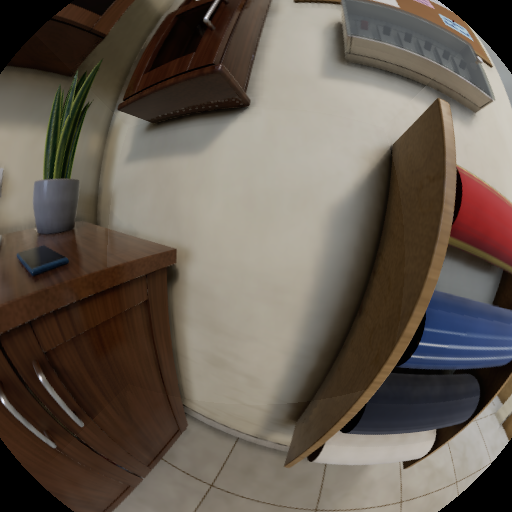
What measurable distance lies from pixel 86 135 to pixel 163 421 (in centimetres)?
97.3

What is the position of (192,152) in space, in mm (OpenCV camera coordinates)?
(-140, -228, 358)

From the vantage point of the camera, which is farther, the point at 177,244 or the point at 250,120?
the point at 177,244

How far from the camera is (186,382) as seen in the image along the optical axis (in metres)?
0.542

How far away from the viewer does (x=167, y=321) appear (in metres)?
0.356

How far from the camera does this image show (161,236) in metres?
0.429

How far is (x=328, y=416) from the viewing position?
0.752 feet

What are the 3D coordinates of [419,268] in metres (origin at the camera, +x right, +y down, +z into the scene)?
(0.164, 0.013, 0.139)

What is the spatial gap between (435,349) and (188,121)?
23.91 inches

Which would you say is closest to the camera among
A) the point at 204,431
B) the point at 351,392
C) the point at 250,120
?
the point at 351,392

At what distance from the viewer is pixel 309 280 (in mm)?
334

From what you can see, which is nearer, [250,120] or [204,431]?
[250,120]

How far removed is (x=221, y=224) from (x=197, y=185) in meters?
0.103

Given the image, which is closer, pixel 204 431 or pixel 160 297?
pixel 160 297

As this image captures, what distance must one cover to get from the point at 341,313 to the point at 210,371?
408 mm

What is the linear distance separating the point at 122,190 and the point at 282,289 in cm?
54.1

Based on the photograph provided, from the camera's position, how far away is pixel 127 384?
25.0 centimetres

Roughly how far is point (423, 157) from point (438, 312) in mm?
184

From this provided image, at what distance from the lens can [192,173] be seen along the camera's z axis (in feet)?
1.205

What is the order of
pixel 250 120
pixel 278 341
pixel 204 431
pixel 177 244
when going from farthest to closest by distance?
1. pixel 204 431
2. pixel 177 244
3. pixel 278 341
4. pixel 250 120

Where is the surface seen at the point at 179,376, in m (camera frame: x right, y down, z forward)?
(-0.275, 0.433, 0.547)

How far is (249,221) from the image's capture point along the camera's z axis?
349mm

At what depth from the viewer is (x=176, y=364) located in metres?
0.531
